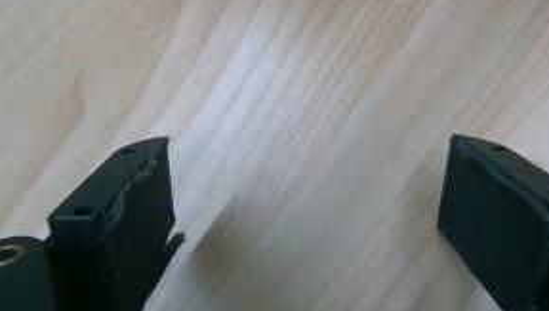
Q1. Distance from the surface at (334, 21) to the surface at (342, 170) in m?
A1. 0.051

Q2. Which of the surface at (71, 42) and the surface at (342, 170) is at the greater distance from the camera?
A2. surface at (71, 42)

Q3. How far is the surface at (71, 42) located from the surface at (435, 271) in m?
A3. 0.139

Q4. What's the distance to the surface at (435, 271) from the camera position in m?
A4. 0.099

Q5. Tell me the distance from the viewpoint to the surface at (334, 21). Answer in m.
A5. 0.134

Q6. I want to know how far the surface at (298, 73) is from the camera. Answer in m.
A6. 0.128

